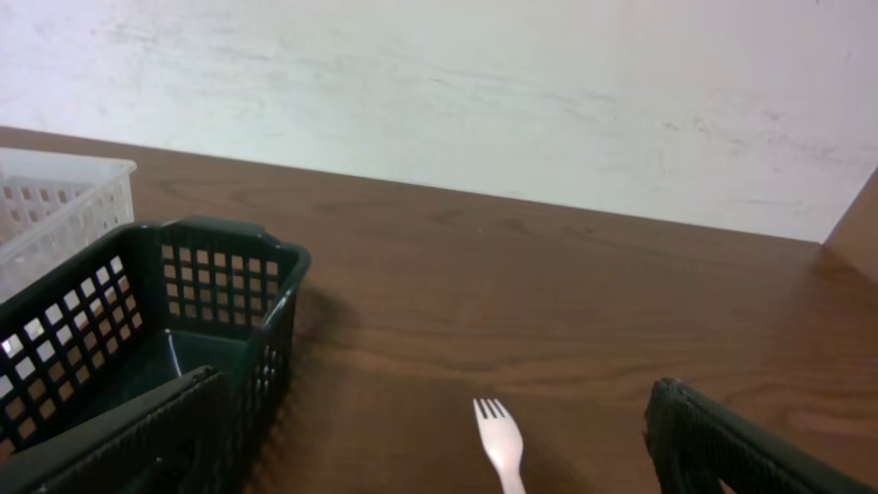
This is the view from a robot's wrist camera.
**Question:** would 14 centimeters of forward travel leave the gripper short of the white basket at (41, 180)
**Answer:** yes

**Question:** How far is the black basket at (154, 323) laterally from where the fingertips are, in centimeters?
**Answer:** left by 20.1 centimeters

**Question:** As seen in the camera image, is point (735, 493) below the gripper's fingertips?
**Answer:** yes

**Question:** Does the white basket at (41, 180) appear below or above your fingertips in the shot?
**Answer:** above

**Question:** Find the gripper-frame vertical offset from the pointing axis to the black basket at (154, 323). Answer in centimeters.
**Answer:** down by 11.0 centimeters

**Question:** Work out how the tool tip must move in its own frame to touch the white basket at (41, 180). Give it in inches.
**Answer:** left by 12.4 inches, down by 1.1 inches, forward by 10.5 inches

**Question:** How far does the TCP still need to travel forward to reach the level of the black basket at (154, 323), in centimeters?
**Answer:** roughly 19.0 centimeters

